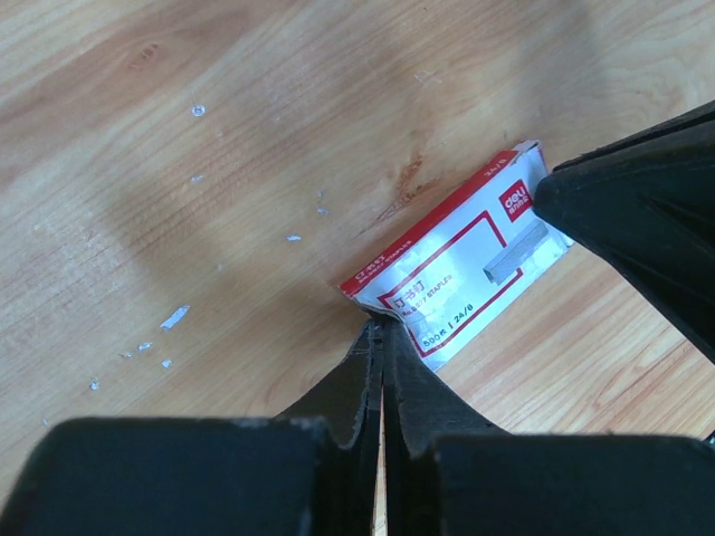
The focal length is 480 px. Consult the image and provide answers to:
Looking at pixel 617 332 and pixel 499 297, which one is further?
pixel 617 332

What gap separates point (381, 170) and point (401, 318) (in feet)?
0.143

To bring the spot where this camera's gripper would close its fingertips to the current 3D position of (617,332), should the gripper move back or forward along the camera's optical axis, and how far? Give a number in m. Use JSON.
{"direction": "forward", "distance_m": 0.041}

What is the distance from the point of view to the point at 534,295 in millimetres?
171

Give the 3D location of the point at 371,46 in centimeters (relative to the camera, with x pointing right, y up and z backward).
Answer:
(0.4, 6.0, -13.0)

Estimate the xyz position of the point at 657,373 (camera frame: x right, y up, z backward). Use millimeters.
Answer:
(134, -47, -206)

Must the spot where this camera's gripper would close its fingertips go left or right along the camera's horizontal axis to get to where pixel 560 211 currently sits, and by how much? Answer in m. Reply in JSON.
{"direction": "right", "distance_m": 0.050}

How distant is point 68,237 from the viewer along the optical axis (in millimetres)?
119

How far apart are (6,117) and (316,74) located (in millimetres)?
71

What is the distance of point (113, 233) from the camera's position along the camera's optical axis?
0.122m

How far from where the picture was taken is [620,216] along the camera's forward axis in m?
0.119

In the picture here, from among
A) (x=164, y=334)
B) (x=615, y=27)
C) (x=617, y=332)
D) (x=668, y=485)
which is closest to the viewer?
(x=668, y=485)

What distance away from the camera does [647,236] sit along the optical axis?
0.116 metres

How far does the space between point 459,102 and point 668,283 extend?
0.076 metres

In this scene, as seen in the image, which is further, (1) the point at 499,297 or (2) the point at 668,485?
(1) the point at 499,297

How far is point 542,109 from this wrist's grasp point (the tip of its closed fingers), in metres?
0.087

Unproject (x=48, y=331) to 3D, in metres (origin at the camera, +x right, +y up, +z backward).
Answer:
(-0.076, -0.016, -0.123)

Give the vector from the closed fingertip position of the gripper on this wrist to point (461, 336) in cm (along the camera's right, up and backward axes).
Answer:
(2.5, -0.3, -0.1)

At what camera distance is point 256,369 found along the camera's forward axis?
143mm

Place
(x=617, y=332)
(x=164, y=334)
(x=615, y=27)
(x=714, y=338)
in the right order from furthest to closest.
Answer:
1. (x=617, y=332)
2. (x=615, y=27)
3. (x=164, y=334)
4. (x=714, y=338)

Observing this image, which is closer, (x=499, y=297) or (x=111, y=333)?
(x=111, y=333)

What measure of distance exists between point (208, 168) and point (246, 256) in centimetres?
2.5

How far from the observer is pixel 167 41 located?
11.5 centimetres

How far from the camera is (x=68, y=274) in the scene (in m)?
0.121

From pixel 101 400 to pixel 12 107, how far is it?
74 mm

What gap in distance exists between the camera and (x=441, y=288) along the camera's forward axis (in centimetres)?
14.3

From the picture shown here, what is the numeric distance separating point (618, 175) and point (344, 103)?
73 mm
